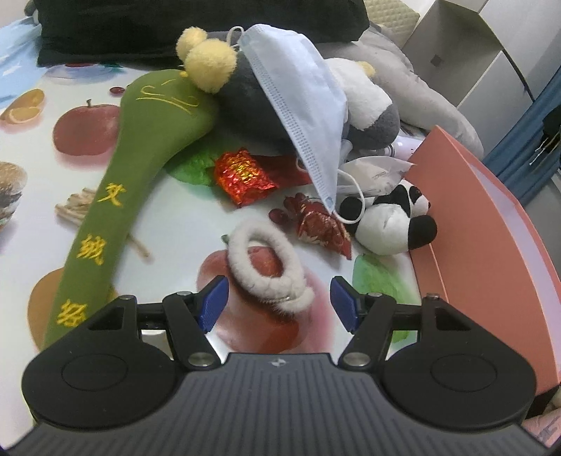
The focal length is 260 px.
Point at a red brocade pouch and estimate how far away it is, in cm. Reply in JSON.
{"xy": [321, 225], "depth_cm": 20.8}
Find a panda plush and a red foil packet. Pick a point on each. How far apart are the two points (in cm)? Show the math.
Panda plush: at (389, 225), depth: about 22.9 cm
Red foil packet: at (242, 175), depth: about 21.4 cm
Offset in the image plane: about 13.9 cm
Depth offset = 22.9 - 21.4 = 1.5 cm
Total distance = sqrt(offset in the image plane^2 + depth offset^2) = sqrt(13.9^2 + 1.5^2) = 14.0 cm
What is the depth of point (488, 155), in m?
1.764
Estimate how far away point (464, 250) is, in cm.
21.1
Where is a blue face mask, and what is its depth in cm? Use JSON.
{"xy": [302, 105], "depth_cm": 18.9}
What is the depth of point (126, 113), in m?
0.175
